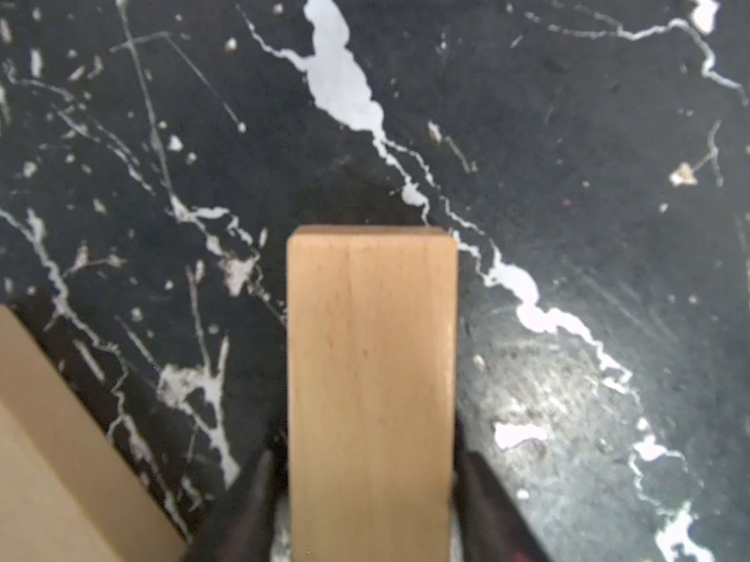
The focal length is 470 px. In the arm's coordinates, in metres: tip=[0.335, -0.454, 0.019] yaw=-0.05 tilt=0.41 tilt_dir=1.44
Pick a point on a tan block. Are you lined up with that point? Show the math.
Tan block: pixel (371, 357)
Where the gripper would land: (374, 481)
Gap right in the image ~ 0.000 m
Gap up in the image ~ 0.029 m
Image right, in the arm's axes = (cos(yaw), sin(yaw)) = (cos(-0.05), sin(-0.05)) = (0.999, -0.050)
Image up, in the arm's axes = (-sin(yaw), cos(yaw)) = (0.050, 0.999)
Move = gap right * image right + gap up * image up = 0.000 * (0.999, -0.050) + 0.029 * (0.050, 0.999) = (0.001, 0.029) m
New position = tip + move = (0.335, -0.454) + (0.001, 0.029) = (0.336, -0.425) m
Length of the move = sqrt(0.001**2 + 0.029**2) = 0.029 m
Lined up (within 0.02 m)? 0.029 >= 0.02, so no
